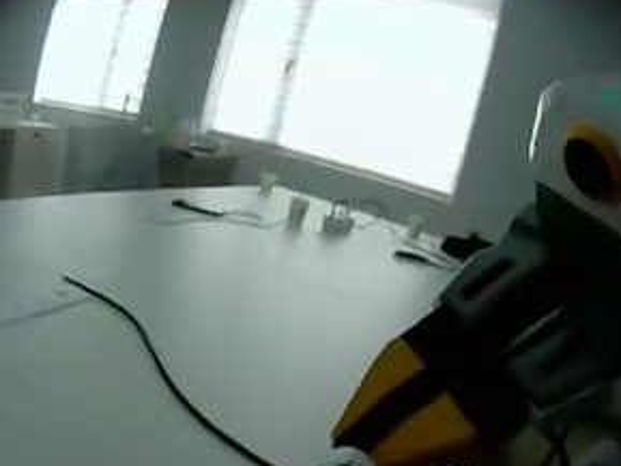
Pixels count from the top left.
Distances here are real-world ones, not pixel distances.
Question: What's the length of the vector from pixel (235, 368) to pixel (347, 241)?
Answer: ~956 millimeters

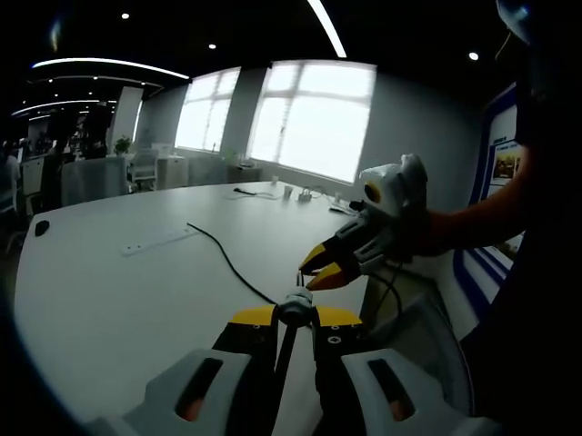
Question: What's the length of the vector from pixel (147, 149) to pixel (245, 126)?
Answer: ~1809 millimeters

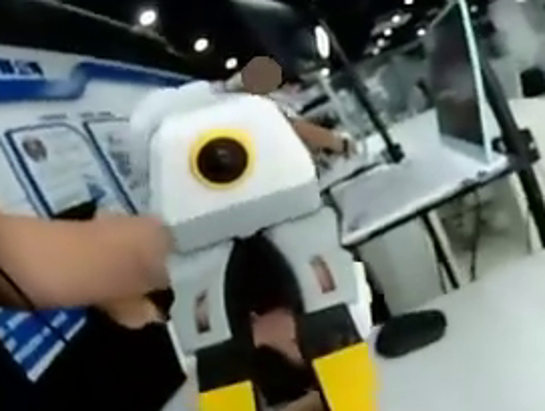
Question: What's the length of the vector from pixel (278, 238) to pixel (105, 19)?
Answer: ~3244 millimeters

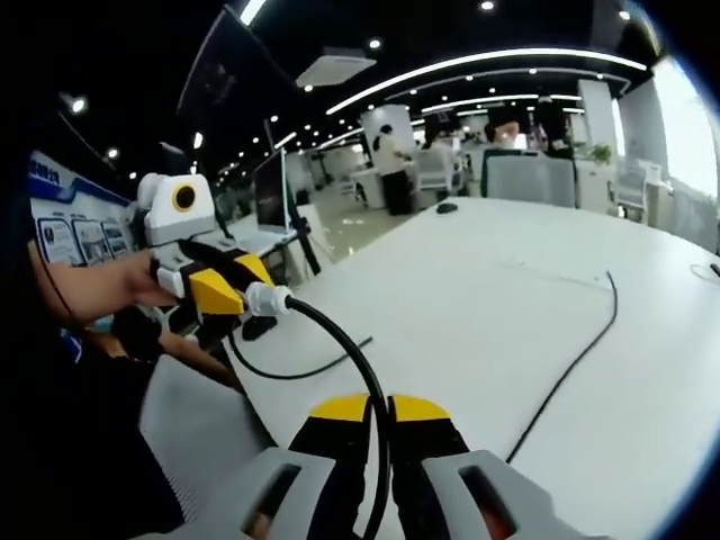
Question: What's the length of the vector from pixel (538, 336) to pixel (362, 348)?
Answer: ~301 millimeters

